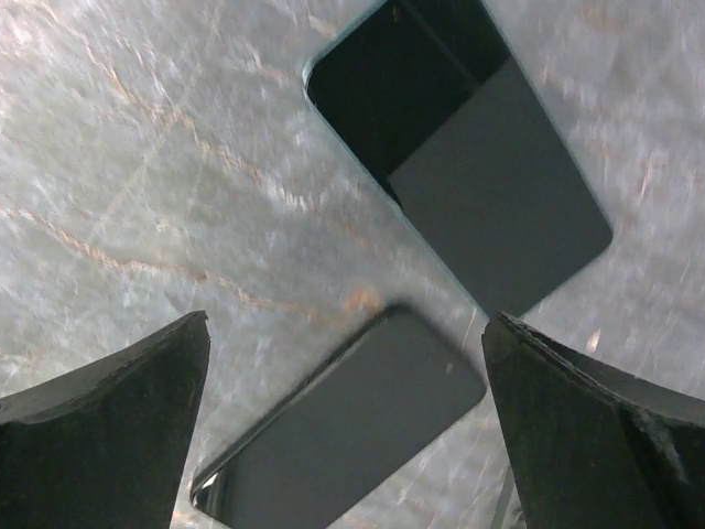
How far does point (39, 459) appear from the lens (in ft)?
0.220

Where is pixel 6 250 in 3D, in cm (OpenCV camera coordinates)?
(-13.2, -0.5, 18.0)

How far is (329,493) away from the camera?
9.56 inches

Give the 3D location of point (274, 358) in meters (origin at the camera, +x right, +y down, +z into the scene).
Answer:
(-0.035, 0.043, 0.216)

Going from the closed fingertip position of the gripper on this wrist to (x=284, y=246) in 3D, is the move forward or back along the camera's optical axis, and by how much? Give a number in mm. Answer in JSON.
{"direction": "forward", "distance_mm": 48}

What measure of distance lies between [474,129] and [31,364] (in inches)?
8.09

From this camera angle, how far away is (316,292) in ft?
0.681

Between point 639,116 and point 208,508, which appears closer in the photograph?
point 639,116

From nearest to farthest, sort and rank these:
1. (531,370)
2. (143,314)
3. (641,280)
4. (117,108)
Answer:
(531,370) < (117,108) < (143,314) < (641,280)

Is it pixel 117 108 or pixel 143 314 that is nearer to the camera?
pixel 117 108

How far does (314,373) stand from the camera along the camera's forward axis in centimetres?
22.2

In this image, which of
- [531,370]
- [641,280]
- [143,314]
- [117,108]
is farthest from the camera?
[641,280]

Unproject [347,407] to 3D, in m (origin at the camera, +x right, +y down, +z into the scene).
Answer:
(-0.002, 0.067, 0.224)

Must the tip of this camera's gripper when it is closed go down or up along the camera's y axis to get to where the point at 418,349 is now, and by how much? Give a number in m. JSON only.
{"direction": "down", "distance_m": 0.022}

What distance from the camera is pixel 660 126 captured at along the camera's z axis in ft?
0.676

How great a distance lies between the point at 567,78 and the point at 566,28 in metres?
0.019

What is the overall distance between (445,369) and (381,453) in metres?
0.055

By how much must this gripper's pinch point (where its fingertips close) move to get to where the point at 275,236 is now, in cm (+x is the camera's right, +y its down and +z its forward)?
(-2.9, -2.9, 4.6)

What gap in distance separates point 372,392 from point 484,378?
0.183 feet

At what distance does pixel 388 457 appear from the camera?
238mm

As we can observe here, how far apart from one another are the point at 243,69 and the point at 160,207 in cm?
6.1

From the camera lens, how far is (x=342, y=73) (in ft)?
0.566

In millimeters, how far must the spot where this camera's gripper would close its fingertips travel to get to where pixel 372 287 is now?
63

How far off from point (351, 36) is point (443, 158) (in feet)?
0.185

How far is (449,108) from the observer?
7.16 inches

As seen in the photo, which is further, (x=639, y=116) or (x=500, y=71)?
(x=639, y=116)

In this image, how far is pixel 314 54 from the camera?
0.173 metres
